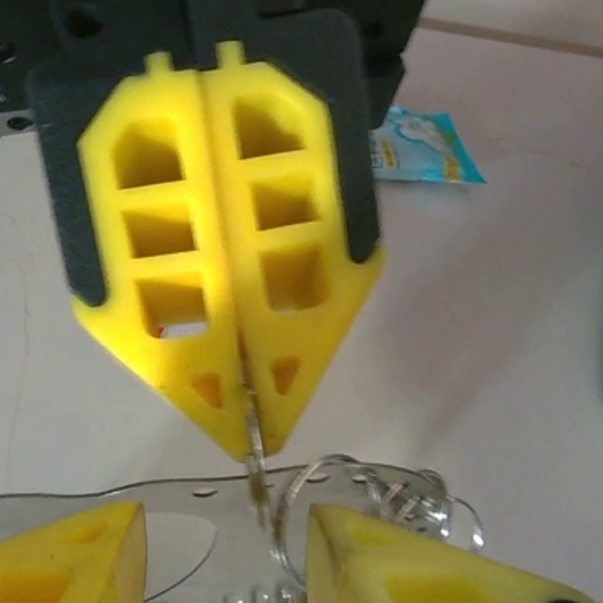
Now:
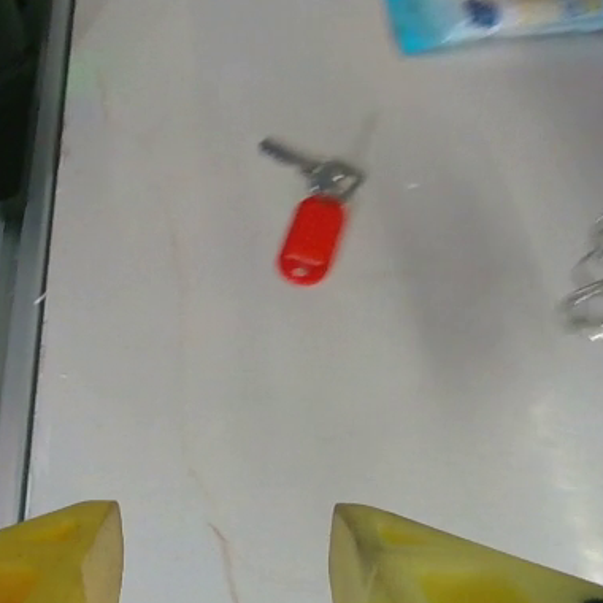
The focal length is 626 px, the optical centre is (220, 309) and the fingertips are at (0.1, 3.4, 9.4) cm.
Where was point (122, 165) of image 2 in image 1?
out of view
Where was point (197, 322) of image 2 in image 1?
[36, 378]
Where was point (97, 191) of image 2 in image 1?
out of view
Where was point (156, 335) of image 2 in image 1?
out of view
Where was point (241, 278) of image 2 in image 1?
[81, 343]
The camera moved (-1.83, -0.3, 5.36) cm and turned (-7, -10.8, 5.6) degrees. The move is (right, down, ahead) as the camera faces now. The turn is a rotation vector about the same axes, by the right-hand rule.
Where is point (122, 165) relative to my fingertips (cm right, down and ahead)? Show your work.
Same point in image 1: out of view, so can't triangulate
Depth by eye ≈ 29.5 cm
Right of the camera = (x - centre x) × depth / focal length = (122 - 220) × 29.5 / 626 = -4.6 cm
Down from the camera = (y - centre y) × depth / focal length = (165 - 309) × 29.5 / 626 = -6.8 cm
From the fingertips = (right, down, depth) - fingertips = (-4.6, -6.8, 29.5) - (0.1, 3.4, 9.4) = (-4.7, -10.2, 20.1) cm
Would closing now pinch that exact spot? no
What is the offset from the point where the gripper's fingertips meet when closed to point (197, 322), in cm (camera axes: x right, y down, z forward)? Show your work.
Same point in image 1: (36, 378)
Lens distortion: small
Corrected for the turn = (36, 378) rotated by (7, 10.8, -5.6) degrees = (163, 311)
Disparity in x = 163 - 197 = -34 px
Pixels from centre = 163 - 220 = -57 px
Depth = (focal length × move right - pixels from centre × move ahead) / disparity = (626 × (-1.83) - (-57) × 5.36) / (-34) = (-1145.58 - (-305.52)) / (-34) = -840.06 / (-34) = 24.7 cm
Right of the camera = (x - centre x) × depth / focal length = (197 - 220) × 24.7 / 626 = -0.9 cm
Down from the camera = (y - centre y) × depth / focal length = (322 - 309) × 24.7 / 626 = 0.5 cm
From the fingertips = (right, down, depth) - fingertips = (-0.9, 0.5, 24.7) - (0.1, 3.4, 9.4) = (-1.0, -2.9, 15.3) cm
Would closing now pinch that exact spot? no
